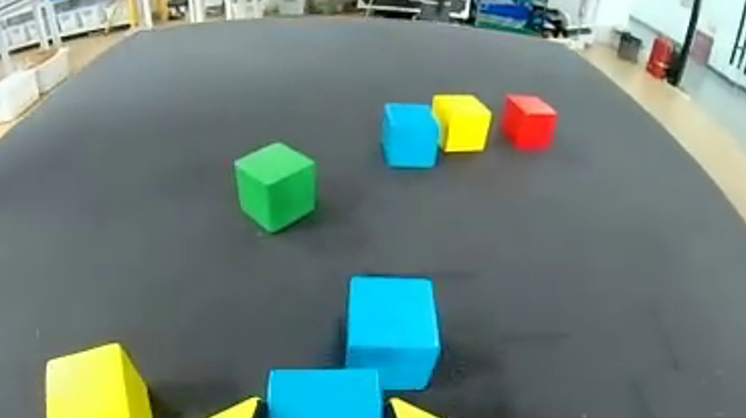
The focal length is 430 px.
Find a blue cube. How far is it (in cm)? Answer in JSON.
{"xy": [393, 326], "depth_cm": 13.9}
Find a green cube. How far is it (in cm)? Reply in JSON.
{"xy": [275, 174], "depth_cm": 20.0}
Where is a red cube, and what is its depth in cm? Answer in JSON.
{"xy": [526, 118], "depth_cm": 27.0}
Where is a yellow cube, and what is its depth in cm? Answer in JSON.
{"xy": [463, 118], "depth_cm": 26.2}
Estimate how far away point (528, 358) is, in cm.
16.2
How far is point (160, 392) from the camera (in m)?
0.148
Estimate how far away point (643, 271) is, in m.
0.199
